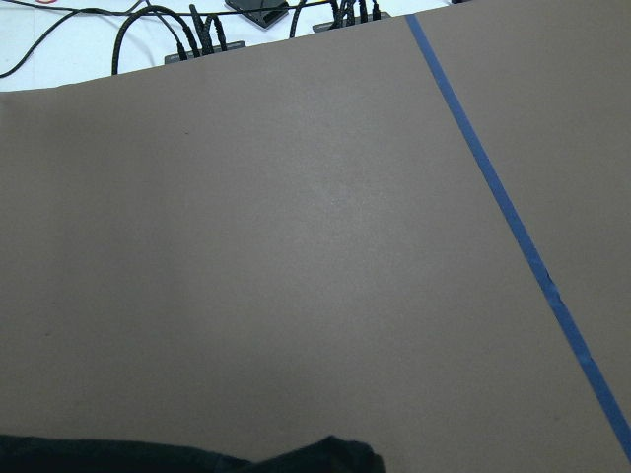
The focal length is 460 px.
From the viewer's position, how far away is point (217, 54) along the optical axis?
1.310ft

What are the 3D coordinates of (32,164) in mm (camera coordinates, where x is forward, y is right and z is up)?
(351, -219, 55)

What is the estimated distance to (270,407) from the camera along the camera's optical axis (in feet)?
0.89

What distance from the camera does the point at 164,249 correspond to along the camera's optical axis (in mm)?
318

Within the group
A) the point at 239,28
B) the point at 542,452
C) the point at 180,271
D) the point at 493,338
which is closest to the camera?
the point at 542,452

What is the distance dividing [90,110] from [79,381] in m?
0.22

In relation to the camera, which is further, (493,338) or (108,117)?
(108,117)

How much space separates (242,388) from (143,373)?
6.2 cm

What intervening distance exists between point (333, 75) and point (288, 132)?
2.77 inches

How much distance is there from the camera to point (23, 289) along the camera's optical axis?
30.7 cm

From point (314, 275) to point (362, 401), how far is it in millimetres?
86

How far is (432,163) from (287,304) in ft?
0.51

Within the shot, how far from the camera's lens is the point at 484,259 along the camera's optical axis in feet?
1.02

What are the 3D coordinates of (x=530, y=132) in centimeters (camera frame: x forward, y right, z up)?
(35.9, 16.9, 8.1)

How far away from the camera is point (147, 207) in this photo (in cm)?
33.3

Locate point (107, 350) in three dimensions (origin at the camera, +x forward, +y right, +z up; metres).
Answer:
(0.289, -0.132, -0.073)

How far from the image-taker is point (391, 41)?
0.40 metres

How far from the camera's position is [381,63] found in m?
0.39

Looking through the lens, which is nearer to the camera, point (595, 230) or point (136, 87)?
point (595, 230)

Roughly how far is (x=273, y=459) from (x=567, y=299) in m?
0.21

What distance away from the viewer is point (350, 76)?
0.39 meters

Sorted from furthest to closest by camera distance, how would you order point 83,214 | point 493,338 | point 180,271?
point 83,214
point 180,271
point 493,338

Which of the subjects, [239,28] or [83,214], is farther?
[239,28]
